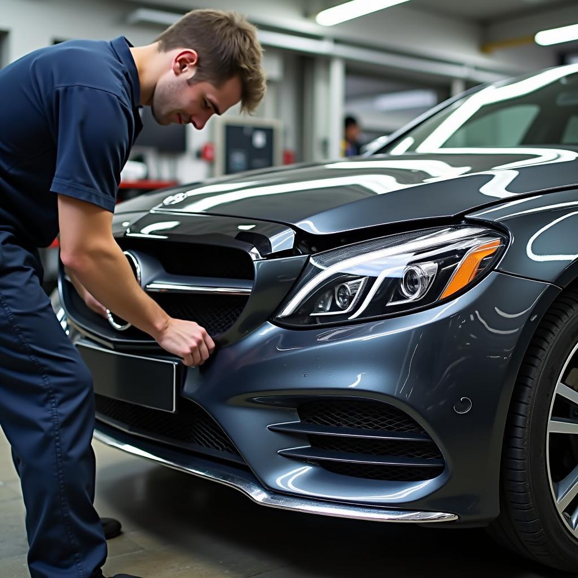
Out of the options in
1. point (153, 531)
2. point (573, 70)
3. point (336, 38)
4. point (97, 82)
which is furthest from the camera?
point (336, 38)

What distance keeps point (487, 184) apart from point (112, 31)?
7078 mm

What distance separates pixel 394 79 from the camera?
10.7 m

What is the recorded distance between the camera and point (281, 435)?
56.1 inches

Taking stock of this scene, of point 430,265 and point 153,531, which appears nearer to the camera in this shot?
point 430,265

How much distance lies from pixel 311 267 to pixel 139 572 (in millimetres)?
731

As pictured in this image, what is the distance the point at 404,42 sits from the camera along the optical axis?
388 inches

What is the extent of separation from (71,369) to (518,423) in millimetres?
793

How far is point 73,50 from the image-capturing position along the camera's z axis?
127 cm

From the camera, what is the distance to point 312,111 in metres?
9.52

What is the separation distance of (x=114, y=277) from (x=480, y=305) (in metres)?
0.64

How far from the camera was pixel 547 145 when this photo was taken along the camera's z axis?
2029mm

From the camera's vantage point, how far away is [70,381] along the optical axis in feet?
4.28

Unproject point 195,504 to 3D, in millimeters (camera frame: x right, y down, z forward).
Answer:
(-239, 550, 1953)

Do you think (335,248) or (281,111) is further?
(281,111)

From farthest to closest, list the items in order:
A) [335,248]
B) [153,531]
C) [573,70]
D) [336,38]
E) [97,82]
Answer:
[336,38]
[573,70]
[153,531]
[335,248]
[97,82]

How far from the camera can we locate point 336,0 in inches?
335

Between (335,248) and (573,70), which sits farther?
(573,70)

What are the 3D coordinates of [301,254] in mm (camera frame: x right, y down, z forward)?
(24, -67, 1469)

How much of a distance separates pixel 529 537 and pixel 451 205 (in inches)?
25.1

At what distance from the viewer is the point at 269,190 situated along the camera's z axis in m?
1.75

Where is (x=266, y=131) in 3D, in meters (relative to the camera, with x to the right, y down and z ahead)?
(-0.27, -1.85, 8.98)

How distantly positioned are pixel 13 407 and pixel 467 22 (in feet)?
34.7
